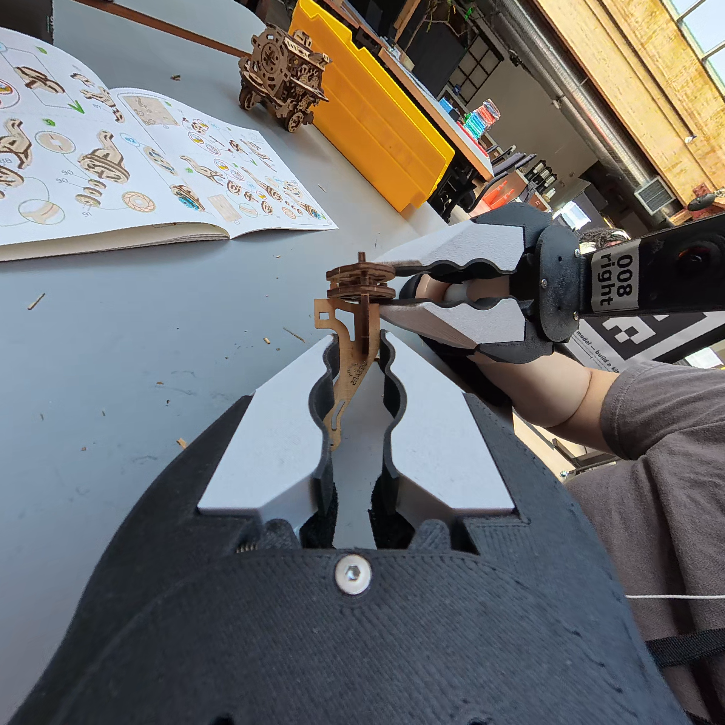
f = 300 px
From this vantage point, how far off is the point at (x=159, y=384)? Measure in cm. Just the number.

14.3

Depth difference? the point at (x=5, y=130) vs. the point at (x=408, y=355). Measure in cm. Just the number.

3.3

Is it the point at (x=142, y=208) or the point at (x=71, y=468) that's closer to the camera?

point at (x=71, y=468)

